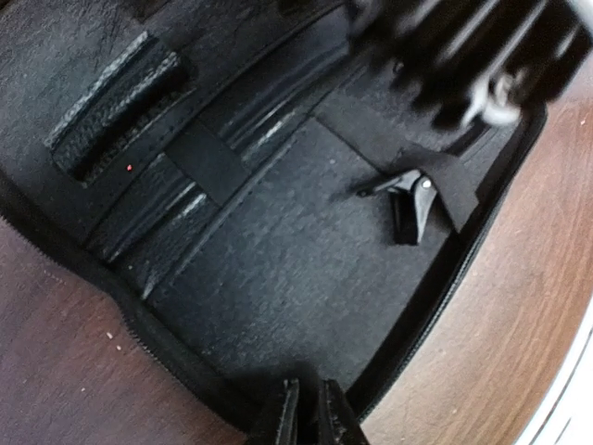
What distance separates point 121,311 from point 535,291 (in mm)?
193

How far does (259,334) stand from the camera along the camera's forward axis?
0.106 m

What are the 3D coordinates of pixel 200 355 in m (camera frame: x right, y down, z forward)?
(-0.037, 0.044, 0.101)

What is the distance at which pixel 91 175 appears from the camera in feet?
0.293

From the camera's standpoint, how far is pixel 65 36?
7.2cm

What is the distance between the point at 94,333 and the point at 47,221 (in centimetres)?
4.6

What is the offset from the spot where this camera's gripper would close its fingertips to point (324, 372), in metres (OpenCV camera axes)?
(0.007, 0.000, 0.015)

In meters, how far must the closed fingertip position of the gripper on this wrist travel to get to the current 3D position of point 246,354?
0.026

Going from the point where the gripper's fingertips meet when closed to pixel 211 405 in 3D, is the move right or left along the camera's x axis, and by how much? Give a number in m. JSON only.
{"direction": "left", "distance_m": 0.035}

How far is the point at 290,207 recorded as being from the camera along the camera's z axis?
0.112 meters

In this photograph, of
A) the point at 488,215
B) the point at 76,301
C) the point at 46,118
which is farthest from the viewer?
the point at 488,215

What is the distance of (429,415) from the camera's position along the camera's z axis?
0.115 metres

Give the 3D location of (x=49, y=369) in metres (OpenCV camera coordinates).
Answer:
(-0.106, 0.057, 0.091)

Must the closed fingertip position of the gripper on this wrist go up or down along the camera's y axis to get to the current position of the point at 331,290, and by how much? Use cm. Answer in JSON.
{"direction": "up", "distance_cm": 3.2}

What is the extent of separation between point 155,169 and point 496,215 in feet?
0.485

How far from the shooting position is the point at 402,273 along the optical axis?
0.117 metres

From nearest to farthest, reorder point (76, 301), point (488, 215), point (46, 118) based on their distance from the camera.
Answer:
point (46, 118), point (76, 301), point (488, 215)

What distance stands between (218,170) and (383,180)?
0.059m

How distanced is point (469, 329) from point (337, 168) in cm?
9.3

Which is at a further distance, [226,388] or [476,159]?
[476,159]

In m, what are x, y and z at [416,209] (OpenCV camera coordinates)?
(0.040, -0.008, 0.107)

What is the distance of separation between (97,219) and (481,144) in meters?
0.169

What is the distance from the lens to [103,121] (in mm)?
87

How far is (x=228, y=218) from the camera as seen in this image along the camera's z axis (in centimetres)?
10.7

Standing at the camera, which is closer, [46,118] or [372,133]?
[46,118]

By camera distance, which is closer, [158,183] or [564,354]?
[158,183]

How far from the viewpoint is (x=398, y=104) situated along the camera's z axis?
124mm
